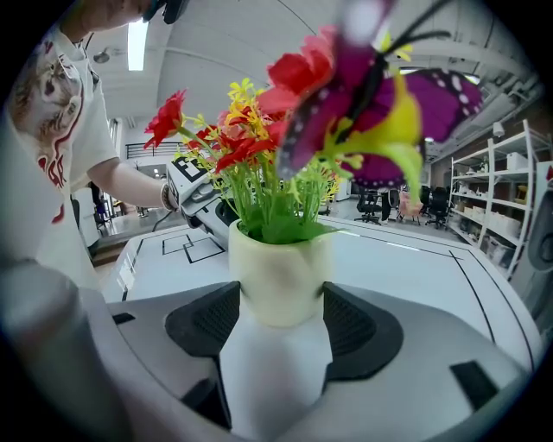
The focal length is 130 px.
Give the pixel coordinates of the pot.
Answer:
[277,271]

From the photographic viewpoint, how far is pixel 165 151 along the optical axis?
5712mm

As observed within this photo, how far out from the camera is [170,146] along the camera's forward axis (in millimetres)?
5884
